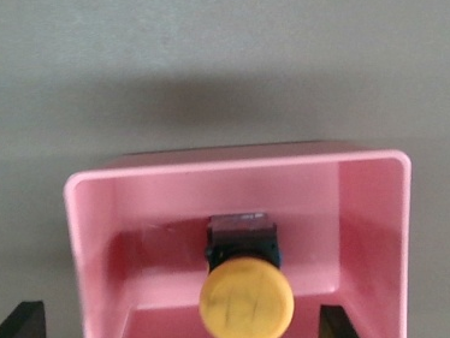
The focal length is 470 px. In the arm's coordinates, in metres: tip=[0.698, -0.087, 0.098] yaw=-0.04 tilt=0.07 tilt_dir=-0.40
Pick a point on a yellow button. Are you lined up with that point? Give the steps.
Yellow button: pixel (247, 301)
Going straight down, the gripper lands at: (184, 227)
Error right in the picture ≈ 0.025 m
Error up in the picture ≈ -0.008 m
Picture right, in the arm's axes = (cos(yaw), sin(yaw)) = (cos(-0.04), sin(-0.04)) = (0.999, -0.040)
Picture up, in the arm's axes = (-sin(yaw), cos(yaw)) = (0.040, 0.999)
Move = error right × picture right + error up × picture up = 0.025 × (0.999, -0.040) + (-0.008) × (0.040, 0.999) = (0.025, -0.009) m
Goal = tip + move = (0.698, -0.087) + (0.025, -0.009) = (0.723, -0.096) m
Length of the move = √(0.025² + (-0.009)²) = 0.027 m
Lined up (within 0.02 m)? 0.027 ≥ 0.02, so no
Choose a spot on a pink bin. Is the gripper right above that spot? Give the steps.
Pink bin: pixel (336, 200)
Going straight down, the gripper lands at: (184, 227)
Error right in the picture ≈ 0.089 m
Error up in the picture ≈ 0.013 m
Picture right, in the arm's axes = (cos(yaw), sin(yaw)) = (cos(-0.04), sin(-0.04)) = (0.999, -0.040)
Picture up, in the arm's axes = (-sin(yaw), cos(yaw)) = (0.040, 0.999)
Move = error right × picture right + error up × picture up = 0.089 × (0.999, -0.040) + 0.013 × (0.040, 0.999) = (0.089, 0.009) m
Goal = tip + move = (0.698, -0.087) + (0.089, 0.009) = (0.787, -0.078) m
Length of the move = √(0.089² + 0.009²) = 0.089 m
Lined up (within 0.02 m)? 0.089 ≥ 0.02, so no
